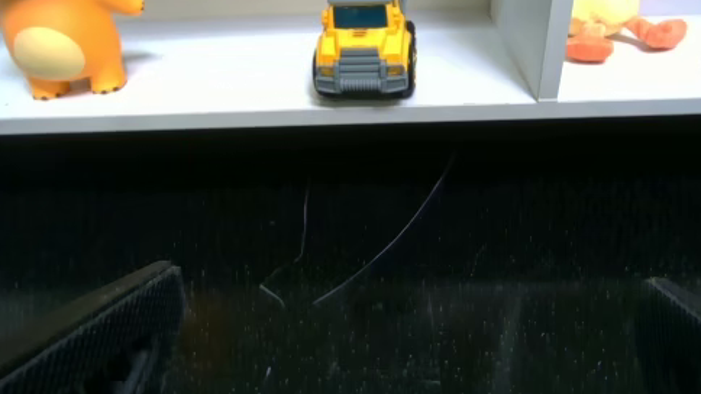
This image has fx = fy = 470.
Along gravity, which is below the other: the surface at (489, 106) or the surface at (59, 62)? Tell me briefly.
The one that's lower is the surface at (489, 106).

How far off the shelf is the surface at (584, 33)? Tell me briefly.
Relative to the shelf, the height of the surface at (584, 33) is 1.5 centimetres.

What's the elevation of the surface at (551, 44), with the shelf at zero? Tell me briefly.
Measured up from the shelf, the surface at (551, 44) is at 3.4 centimetres.

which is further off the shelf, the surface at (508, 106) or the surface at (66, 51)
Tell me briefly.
Of the surface at (508, 106) and the surface at (66, 51), the surface at (66, 51) is higher.

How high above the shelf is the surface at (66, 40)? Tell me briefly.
The surface at (66, 40) is 4.2 centimetres above the shelf.

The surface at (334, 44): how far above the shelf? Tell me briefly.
Measured up from the shelf, the surface at (334, 44) is at 3.7 centimetres.

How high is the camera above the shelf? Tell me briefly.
The lens's height over the shelf is 14.4 centimetres.

